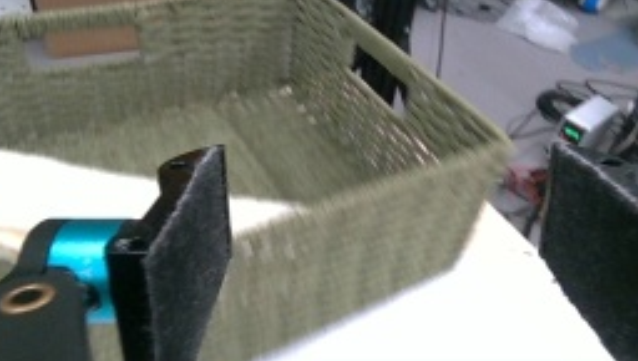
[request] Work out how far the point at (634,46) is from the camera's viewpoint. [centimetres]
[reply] 226.5 cm
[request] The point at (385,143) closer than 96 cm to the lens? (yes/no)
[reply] Yes
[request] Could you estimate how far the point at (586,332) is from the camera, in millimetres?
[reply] 369 mm
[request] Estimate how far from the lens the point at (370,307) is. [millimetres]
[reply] 359 mm
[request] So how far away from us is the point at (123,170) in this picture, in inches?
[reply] 17.0 in
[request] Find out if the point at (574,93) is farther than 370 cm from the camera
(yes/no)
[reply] No
